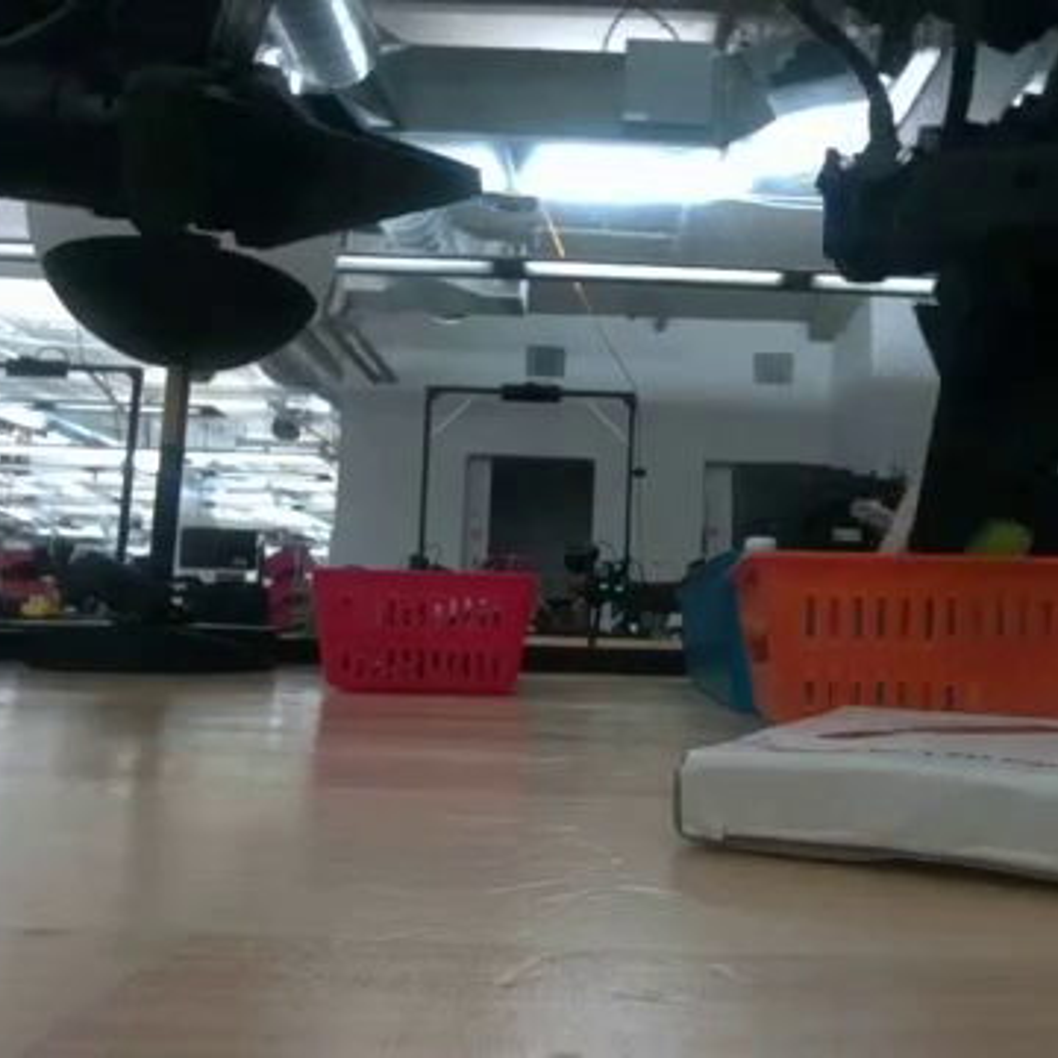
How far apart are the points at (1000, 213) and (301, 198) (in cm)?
25.0
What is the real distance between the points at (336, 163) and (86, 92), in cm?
10.0
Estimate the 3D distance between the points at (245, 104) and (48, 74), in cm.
9.7
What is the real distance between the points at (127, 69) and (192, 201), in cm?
4.1
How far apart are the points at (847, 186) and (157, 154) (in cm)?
21.9
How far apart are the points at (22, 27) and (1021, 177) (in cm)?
38.5
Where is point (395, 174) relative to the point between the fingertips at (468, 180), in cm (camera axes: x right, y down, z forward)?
-2.3, 0.8, -2.9
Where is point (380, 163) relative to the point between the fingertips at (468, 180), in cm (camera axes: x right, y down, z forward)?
-2.8, 0.5, -3.2
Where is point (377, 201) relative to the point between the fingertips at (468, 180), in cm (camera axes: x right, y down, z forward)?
-3.1, 1.8, -2.7
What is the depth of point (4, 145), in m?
0.368
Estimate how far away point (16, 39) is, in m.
0.393
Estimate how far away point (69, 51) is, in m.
0.396
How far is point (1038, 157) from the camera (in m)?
0.299
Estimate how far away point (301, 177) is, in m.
0.361
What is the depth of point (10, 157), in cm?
37.1
